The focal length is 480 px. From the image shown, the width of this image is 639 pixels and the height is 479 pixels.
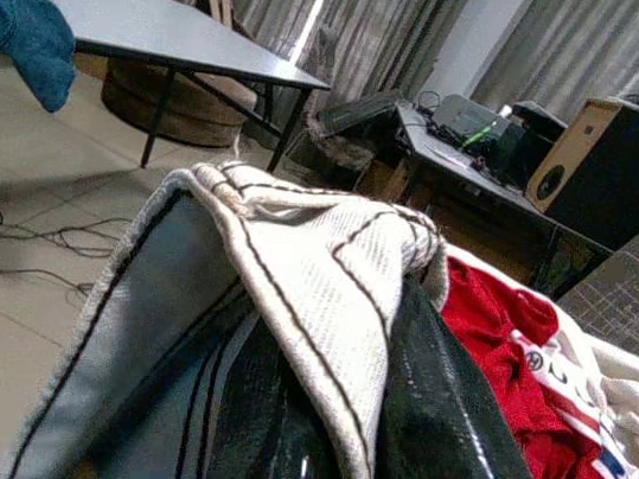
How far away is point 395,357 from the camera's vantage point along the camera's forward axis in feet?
0.216

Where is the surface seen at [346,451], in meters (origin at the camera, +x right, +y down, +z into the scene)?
(0.003, 0.024, 0.056)

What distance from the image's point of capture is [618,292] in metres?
0.680

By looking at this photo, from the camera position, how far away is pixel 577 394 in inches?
16.49

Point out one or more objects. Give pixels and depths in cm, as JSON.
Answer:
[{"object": "cloth", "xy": [302, 283], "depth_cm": 6.7}]

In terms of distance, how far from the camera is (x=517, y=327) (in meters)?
0.472

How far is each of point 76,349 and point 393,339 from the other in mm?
77

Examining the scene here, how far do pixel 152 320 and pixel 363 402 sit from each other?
61mm

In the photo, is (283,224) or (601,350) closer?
(283,224)

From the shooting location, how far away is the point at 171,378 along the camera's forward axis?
0.342 feet

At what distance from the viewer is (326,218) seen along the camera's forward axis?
0.286 ft

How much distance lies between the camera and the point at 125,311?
10.4 cm

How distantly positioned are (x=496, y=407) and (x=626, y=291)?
2.400 feet

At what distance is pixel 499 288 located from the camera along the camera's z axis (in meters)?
0.466

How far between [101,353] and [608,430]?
434 mm

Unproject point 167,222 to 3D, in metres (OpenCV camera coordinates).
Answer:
(-0.031, -0.004, 0.096)

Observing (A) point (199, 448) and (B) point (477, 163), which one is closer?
(A) point (199, 448)
